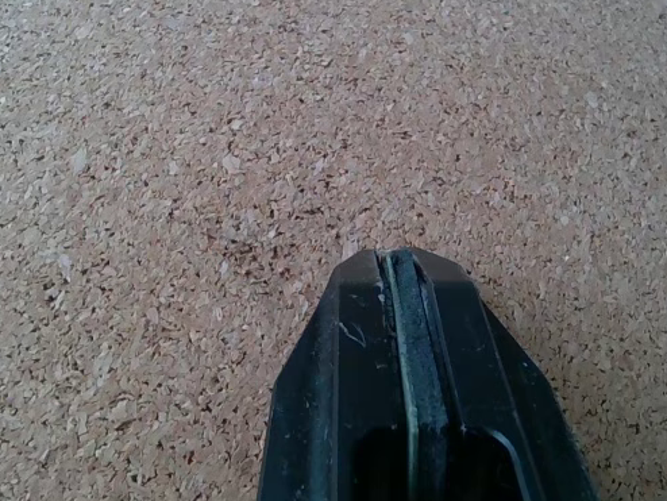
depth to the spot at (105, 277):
106 mm
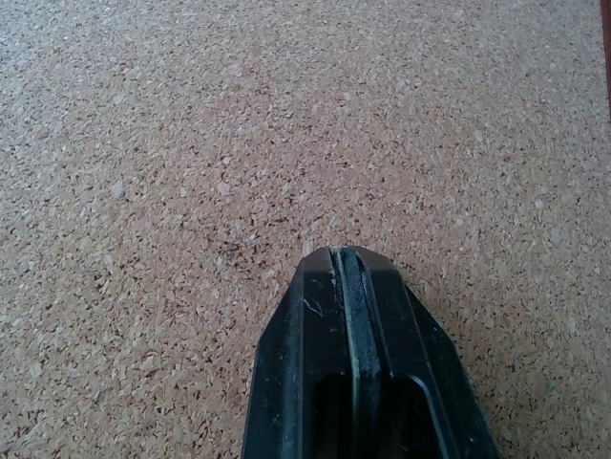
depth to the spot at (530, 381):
96 mm
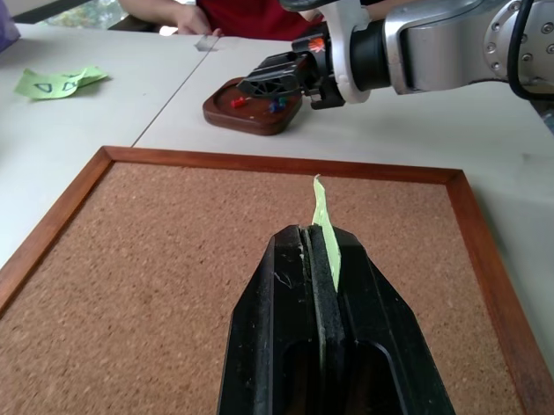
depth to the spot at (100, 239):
226 mm
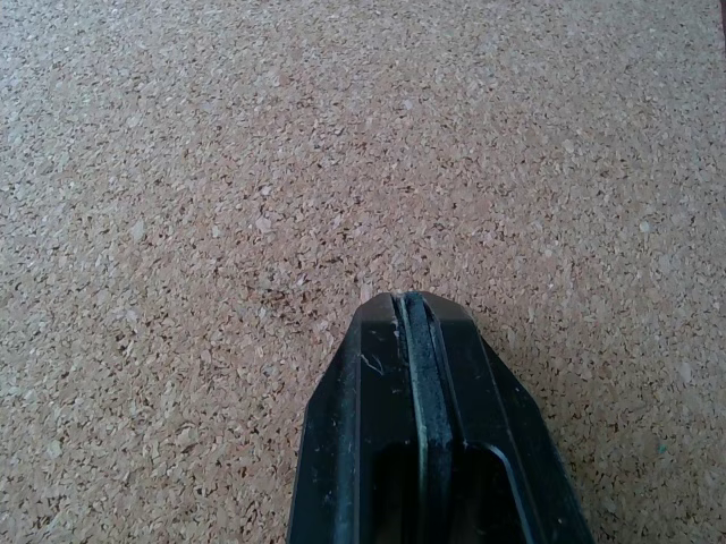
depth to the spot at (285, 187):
123 mm
